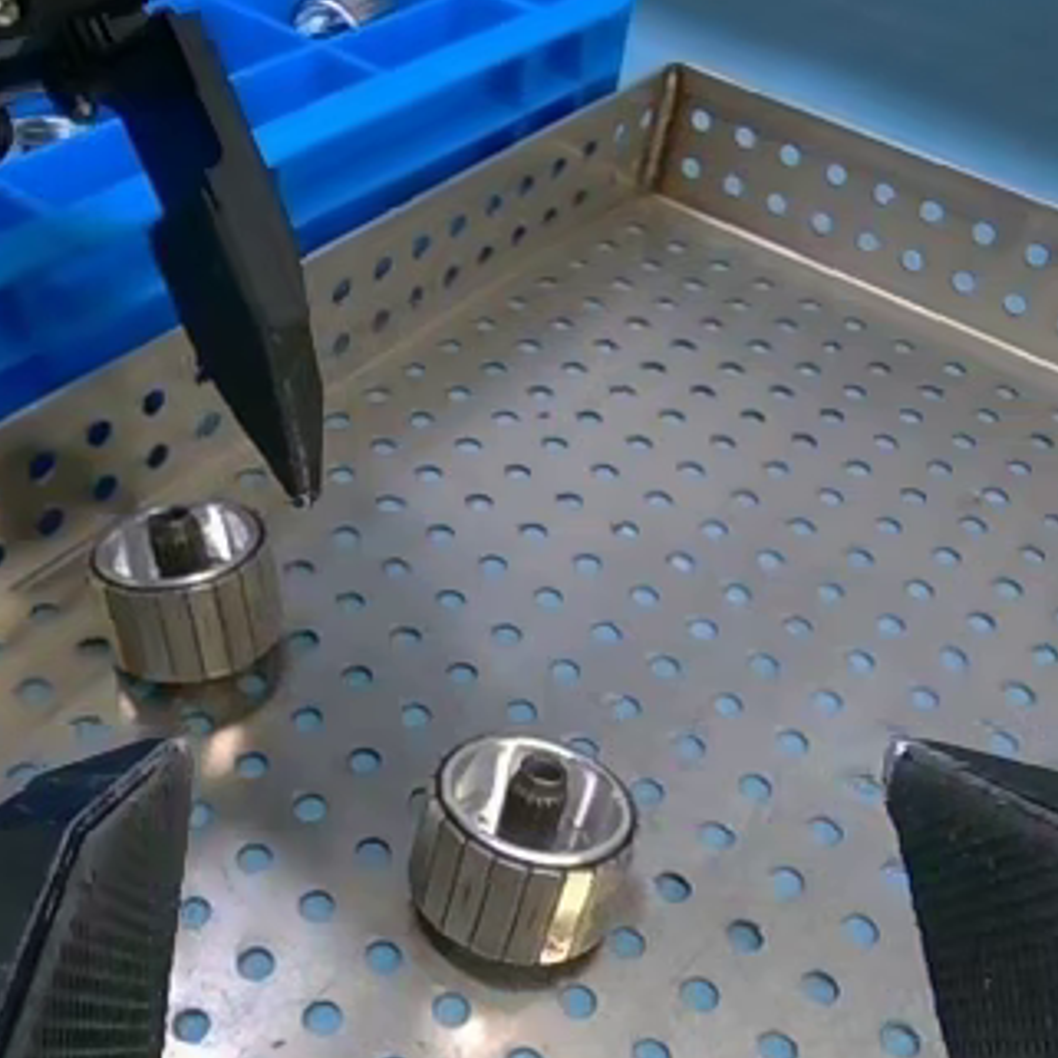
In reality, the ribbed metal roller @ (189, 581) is 32 mm wide.
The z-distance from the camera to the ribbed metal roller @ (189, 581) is 240 mm.
